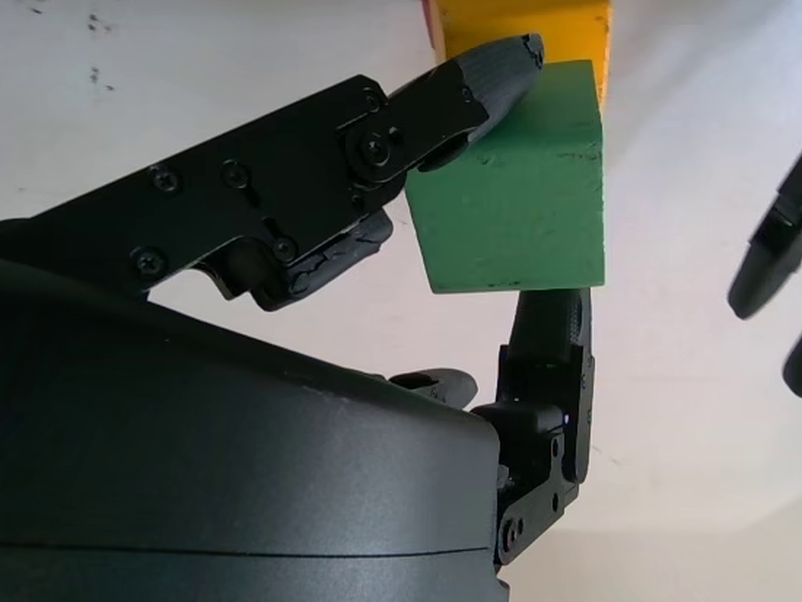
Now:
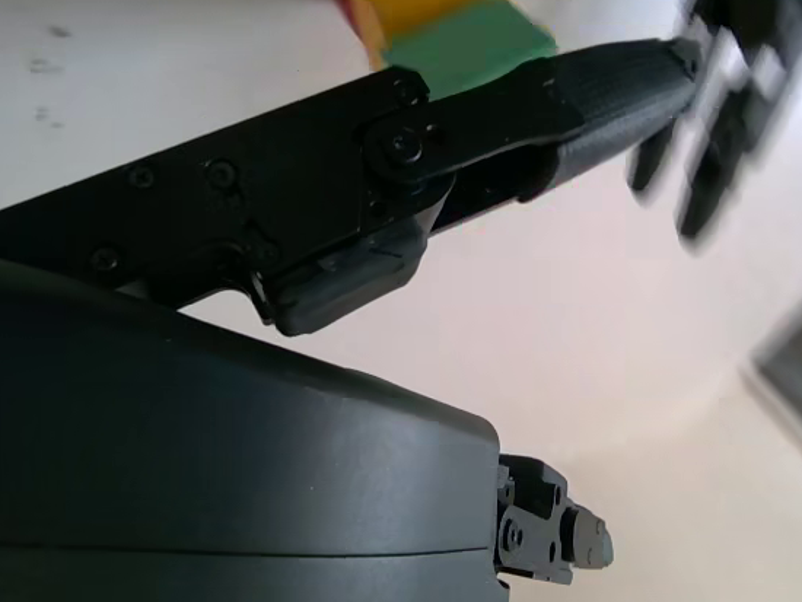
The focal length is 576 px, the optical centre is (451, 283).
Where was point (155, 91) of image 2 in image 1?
[211, 67]
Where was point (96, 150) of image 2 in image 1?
[145, 120]
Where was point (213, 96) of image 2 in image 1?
[272, 82]
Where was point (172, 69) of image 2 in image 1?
[232, 46]
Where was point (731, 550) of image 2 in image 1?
out of view
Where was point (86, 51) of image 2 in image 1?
[145, 15]
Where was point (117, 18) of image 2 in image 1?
out of view
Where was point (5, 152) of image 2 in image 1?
[54, 107]
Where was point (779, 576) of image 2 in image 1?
out of view
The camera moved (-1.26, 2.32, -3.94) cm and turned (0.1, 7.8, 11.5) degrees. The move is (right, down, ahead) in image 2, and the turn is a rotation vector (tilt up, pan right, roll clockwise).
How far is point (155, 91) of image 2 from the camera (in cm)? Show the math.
Match in image 1: (211, 67)
Lens distortion: small
With the camera's turn undone = (211, 67) rotated by (-0.1, -7.8, -11.5) degrees = (71, 116)
Parallax in x = 71 - 155 = -84 px
Pixels from centre = 71 - 451 = -380 px
Depth = (focal length * move right - pixels from centre * move ahead) / parallax = (576 * (-1.26) - (-380) * (-3.94)) / (-84) = (-725.76 - 1497.2) / (-84) = -2222.96 / (-84) = 26.5 cm
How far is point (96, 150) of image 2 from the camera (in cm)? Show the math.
Match in image 1: (145, 120)
Lens distortion: small
With the camera's turn undone = (145, 120) rotated by (-0.1, -7.8, -11.5) degrees = (7, 185)
Parallax in x = 7 - 96 = -89 px
Pixels from centre = 7 - 451 = -444 px
Depth = (focal length * move right - pixels from centre * move ahead) / parallax = (576 * (-1.26) - (-444) * (-3.94)) / (-89) = (-725.76 - 1749.36) / (-89) = -2475.12 / (-89) = 27.8 cm
